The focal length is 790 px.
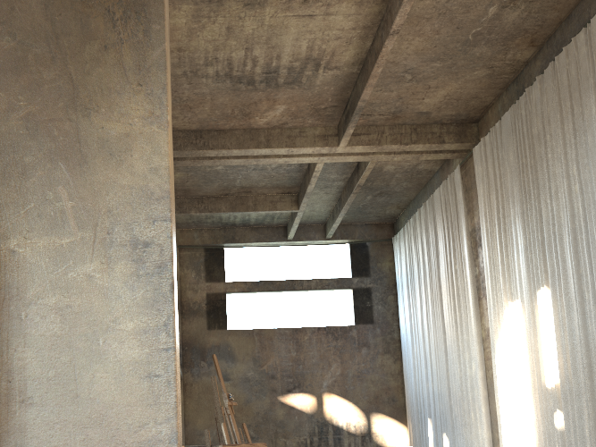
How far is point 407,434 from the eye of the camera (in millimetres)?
27924

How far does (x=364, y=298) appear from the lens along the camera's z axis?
95.6 ft

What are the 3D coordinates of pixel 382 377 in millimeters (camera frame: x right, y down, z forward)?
(3090, 5600, 28398)

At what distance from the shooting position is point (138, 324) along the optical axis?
181 inches

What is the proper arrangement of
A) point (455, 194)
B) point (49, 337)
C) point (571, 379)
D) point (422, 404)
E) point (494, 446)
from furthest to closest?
point (422, 404), point (455, 194), point (494, 446), point (571, 379), point (49, 337)

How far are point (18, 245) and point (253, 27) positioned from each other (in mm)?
11580

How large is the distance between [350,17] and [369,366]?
52.1 feet

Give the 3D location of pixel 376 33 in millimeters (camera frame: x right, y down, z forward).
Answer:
(1506, -3658, 16067)

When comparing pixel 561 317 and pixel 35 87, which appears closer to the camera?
pixel 35 87

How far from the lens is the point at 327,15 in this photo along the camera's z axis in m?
15.4

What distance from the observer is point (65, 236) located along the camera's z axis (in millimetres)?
4691

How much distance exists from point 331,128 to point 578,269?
767 centimetres

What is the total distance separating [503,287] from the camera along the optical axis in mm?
18654

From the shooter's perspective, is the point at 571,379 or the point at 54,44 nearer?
the point at 54,44

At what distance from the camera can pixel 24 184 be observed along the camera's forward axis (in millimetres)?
4752

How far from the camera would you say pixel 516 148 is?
18.0m

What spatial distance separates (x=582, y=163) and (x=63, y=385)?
1259 cm

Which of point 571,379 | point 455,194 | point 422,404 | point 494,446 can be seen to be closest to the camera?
point 571,379

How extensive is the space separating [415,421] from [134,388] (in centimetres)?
2295

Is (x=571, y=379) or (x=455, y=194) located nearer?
(x=571, y=379)

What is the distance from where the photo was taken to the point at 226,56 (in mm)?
16562

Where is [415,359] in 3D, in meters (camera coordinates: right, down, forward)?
(3.91, 4.52, 26.06)

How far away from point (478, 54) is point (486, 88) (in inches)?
71.0
